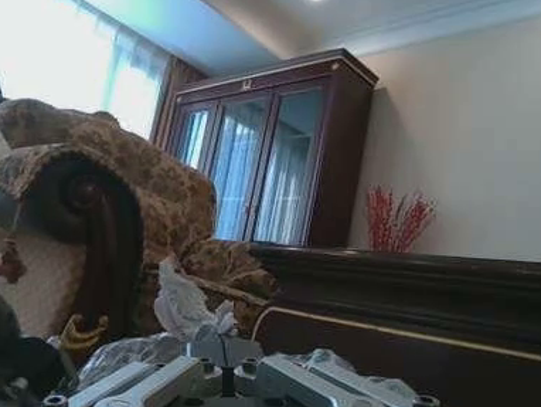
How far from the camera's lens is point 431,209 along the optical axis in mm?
3263

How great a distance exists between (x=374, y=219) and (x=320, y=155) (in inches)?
19.40

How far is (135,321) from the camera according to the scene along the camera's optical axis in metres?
1.288

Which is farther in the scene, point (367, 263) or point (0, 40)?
point (0, 40)

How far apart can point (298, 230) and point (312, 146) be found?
1.720 ft

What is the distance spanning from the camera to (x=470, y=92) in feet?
10.998

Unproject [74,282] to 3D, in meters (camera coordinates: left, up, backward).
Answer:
(0.439, -0.178, -1.195)

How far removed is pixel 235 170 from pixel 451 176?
54.08 inches

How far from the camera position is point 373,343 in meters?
0.839

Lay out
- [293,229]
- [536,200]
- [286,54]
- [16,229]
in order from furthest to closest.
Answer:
1. [286,54]
2. [293,229]
3. [536,200]
4. [16,229]

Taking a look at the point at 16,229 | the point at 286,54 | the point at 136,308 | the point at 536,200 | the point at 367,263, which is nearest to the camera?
the point at 367,263

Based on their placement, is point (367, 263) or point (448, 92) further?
point (448, 92)

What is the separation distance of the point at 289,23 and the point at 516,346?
3.740 meters

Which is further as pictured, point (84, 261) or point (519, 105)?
point (519, 105)

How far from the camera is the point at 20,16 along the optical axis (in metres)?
3.618

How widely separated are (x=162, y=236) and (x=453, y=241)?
1.815 meters

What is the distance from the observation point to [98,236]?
1217mm

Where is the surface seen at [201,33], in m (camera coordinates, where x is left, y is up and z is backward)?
(0.504, 1.237, -4.051)

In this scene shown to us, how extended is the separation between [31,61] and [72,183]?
2951 mm

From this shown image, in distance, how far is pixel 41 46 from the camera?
3735 mm

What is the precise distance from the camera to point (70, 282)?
119.5 cm

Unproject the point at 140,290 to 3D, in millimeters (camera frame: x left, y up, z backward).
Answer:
(310, -208, -1297)

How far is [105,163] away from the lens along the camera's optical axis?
47.80 inches
